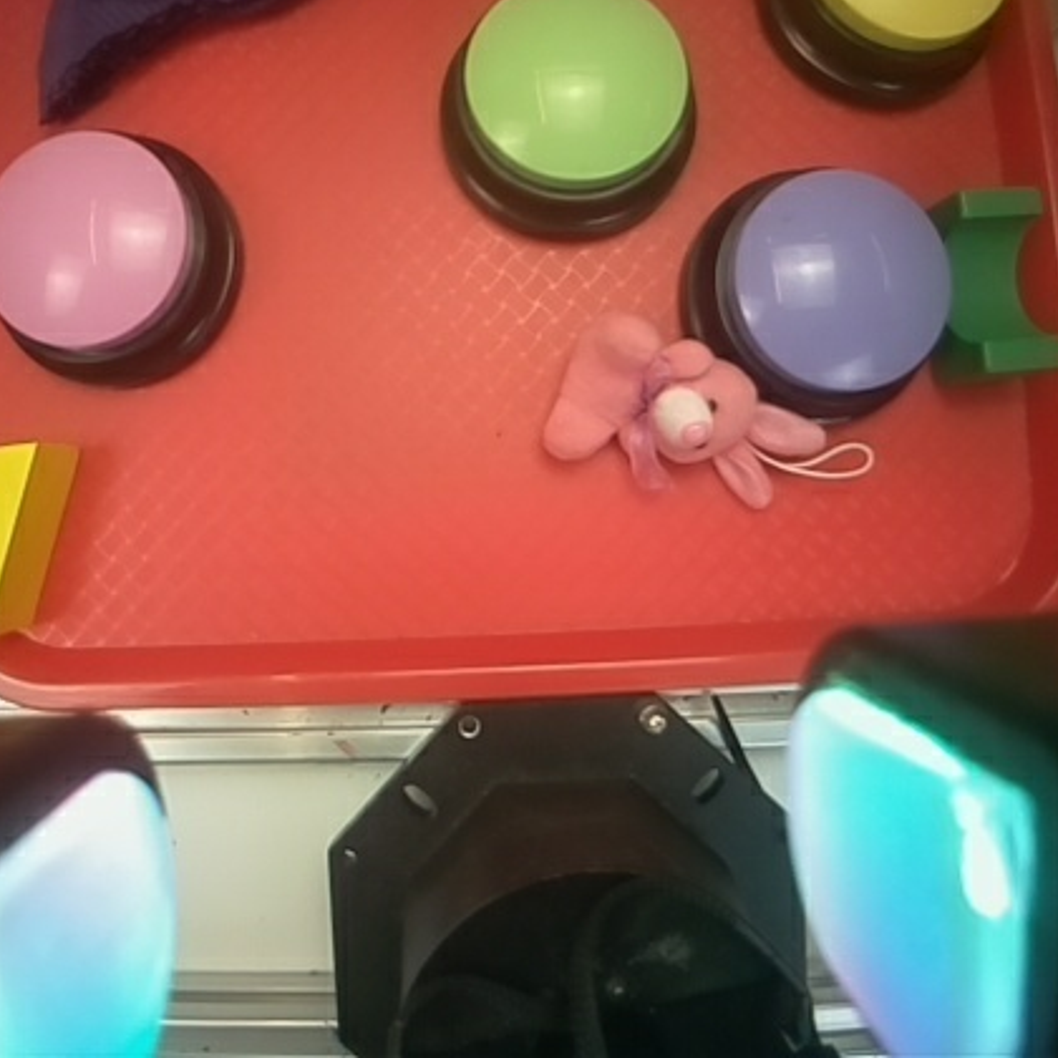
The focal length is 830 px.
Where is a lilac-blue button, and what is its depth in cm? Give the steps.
Location: (830, 283)
Endpoints: (734, 199), (917, 369)
Apparent span = √((917 − 734)² + (369 − 199)²) = 250 px
Actual span ≈ 7.9 cm
Depth = focal length × actual span ÷ apparent span = 830 × 7.9 ÷ 250 = 26.2 cm
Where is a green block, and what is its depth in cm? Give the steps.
Location: (993, 278)
Endpoints: (976, 190), (1003, 374)
Apparent span = √((1003 − 976)² + (374 − 190)²) = 186 px
Actual span ≈ 6.1 cm
Depth = focal length × actual span ÷ apparent span = 830 × 6.1 ÷ 186 = 27.2 cm
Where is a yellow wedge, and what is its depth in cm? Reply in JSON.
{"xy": [18, 532], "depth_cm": 26.1}
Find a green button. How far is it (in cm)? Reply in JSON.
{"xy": [578, 89], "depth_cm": 25.9}
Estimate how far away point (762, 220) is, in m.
0.258
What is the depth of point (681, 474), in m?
0.287
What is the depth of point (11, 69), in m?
0.292
